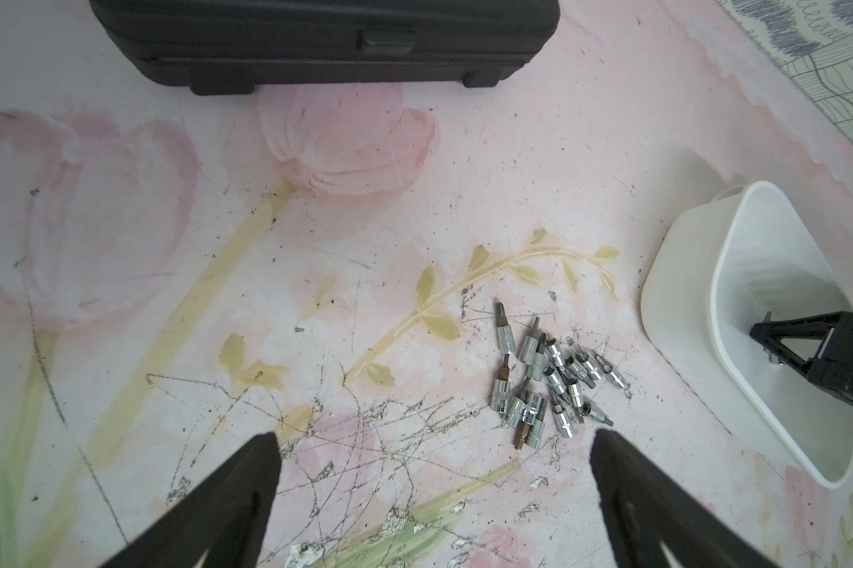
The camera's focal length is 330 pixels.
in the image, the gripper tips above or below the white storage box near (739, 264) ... below
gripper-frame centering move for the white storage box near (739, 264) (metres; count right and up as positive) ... [+0.318, -0.069]
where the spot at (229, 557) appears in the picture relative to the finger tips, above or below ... below
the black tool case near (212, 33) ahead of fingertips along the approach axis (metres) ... 0.102
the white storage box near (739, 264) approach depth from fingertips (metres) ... 0.248
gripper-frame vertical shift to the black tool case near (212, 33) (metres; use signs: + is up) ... +0.106
